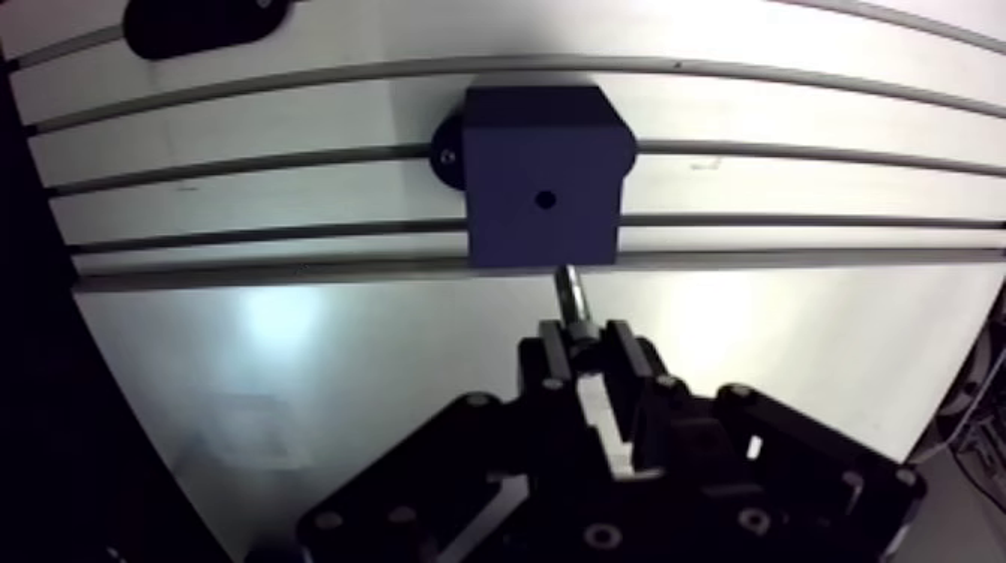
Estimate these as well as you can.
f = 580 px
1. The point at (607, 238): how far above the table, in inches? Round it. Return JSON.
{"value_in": 3}
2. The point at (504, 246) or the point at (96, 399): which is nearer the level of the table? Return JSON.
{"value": "point at (96, 399)"}
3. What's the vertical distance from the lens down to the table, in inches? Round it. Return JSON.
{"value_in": 12}
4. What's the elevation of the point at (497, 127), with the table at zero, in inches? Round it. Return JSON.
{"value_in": 3}
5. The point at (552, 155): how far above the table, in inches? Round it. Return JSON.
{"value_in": 3}
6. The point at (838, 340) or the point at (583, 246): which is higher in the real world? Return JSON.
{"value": "point at (583, 246)"}
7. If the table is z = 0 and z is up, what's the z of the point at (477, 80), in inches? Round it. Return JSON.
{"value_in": 0}
